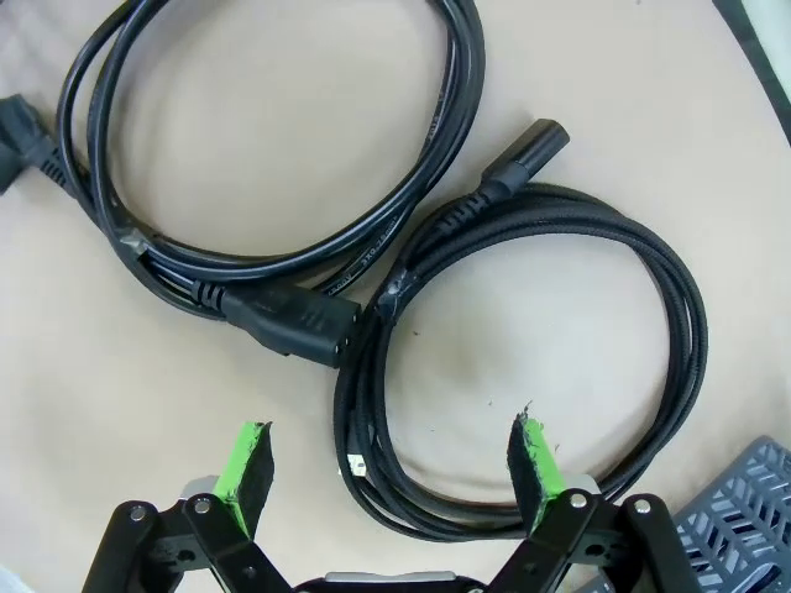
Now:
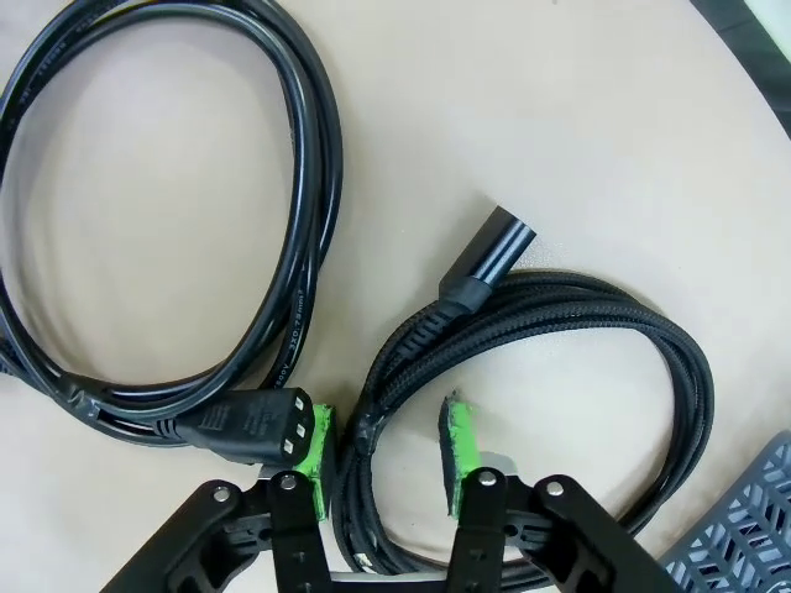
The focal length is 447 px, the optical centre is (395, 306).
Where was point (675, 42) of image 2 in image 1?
[716, 61]
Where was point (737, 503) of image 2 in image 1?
[720, 494]
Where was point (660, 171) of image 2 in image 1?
[694, 152]
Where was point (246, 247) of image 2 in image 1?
[358, 117]
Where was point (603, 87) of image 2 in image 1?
[660, 76]
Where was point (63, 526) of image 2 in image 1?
[41, 400]
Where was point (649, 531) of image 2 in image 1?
hidden
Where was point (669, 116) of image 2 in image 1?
[705, 113]
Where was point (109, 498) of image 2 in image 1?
[111, 365]
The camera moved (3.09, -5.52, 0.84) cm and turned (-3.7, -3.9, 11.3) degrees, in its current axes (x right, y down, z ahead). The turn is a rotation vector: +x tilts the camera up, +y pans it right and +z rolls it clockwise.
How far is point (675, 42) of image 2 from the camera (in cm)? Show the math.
In image 1: (716, 61)
Lens distortion: too large to triangulate
Depth ~ 12.1 cm
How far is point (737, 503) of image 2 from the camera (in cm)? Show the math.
In image 1: (720, 494)
Lens distortion: too large to triangulate
Depth ~ 18.9 cm
